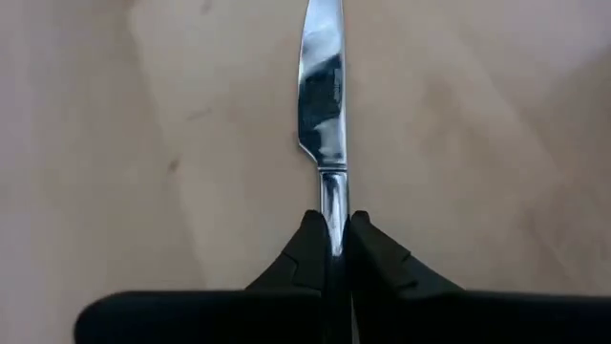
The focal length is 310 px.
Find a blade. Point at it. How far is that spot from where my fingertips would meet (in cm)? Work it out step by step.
Where the fingertips would meet: pixel (337, 226), depth: about 10.9 cm
Blade: pixel (321, 109), depth: about 10.1 cm
Ahead = object depth - fingertip depth = 10.1 - 10.9 = -0.8 cm
Right of the fingertips: about -0.6 cm
Down from the fingertips: about -3.9 cm
Total distance = sqrt(ahead^2 + right^2 + down^2) = sqrt((-0.8)^2 + (-0.6)^2 + (-3.9)^2) = 4.0 cm
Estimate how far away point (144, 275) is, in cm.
8.5
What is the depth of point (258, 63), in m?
0.106
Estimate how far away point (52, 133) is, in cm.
9.8
